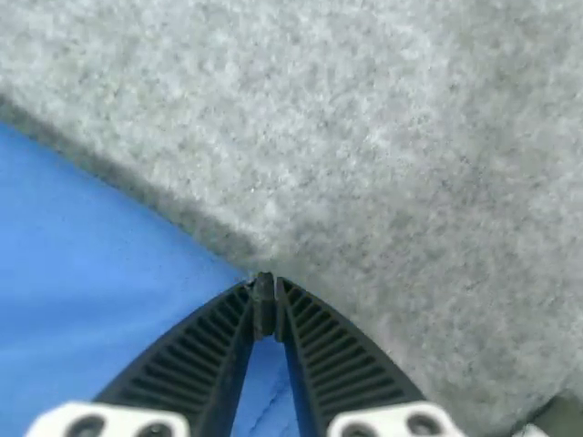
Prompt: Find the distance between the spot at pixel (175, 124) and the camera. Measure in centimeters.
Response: 13.6 centimeters

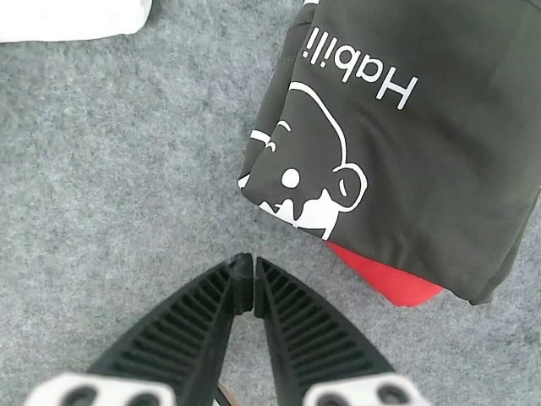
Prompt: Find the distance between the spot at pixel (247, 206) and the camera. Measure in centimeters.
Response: 25.9 centimeters

